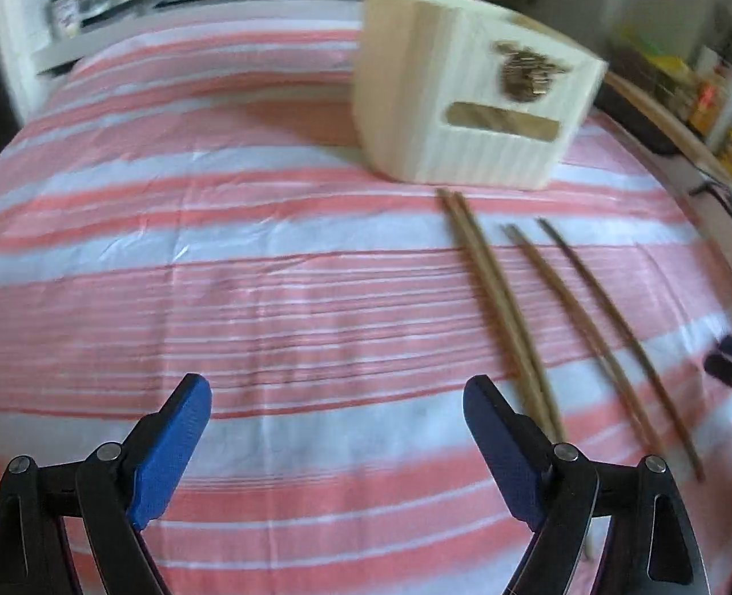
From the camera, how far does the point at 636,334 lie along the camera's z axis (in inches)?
7.42

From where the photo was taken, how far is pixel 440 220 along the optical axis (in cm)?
21.3

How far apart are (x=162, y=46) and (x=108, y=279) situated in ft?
1.498

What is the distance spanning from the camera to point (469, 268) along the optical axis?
0.194 meters

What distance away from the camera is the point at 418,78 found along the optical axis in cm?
16.7

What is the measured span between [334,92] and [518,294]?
9.89 inches

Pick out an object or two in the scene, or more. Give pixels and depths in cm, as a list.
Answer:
- chopsticks [503, 305]: 18.0 cm

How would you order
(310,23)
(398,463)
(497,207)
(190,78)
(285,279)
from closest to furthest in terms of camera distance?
(398,463)
(285,279)
(497,207)
(190,78)
(310,23)

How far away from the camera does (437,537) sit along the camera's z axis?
0.373 feet

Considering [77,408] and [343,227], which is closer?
[77,408]

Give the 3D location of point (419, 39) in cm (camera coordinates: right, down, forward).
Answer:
(3.2, -13.5, 14.9)

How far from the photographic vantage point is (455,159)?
0.216 m

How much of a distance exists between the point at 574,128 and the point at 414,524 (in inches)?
10.49

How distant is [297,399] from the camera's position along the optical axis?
0.139m

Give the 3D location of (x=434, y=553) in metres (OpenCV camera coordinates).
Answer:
(0.029, 0.100, 0.110)

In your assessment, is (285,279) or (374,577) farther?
(285,279)

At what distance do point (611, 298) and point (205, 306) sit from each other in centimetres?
25.2

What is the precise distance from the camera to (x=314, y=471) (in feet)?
0.405
